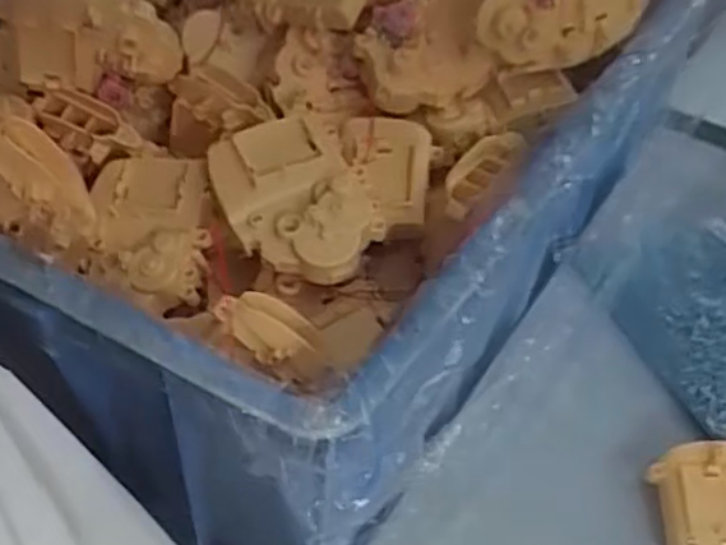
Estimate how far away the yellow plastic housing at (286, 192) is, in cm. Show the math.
Opposite edges: (252, 125), (339, 283)
Real size: about 9.1 cm
Size in pixels = sqrt((339 - 252)^2 + (283 - 125)^2) = 180 px
Focal length: about 840 px
Depth = focal length * real size / size in pixels = 840 * 9.1 / 180 = 42.5 cm
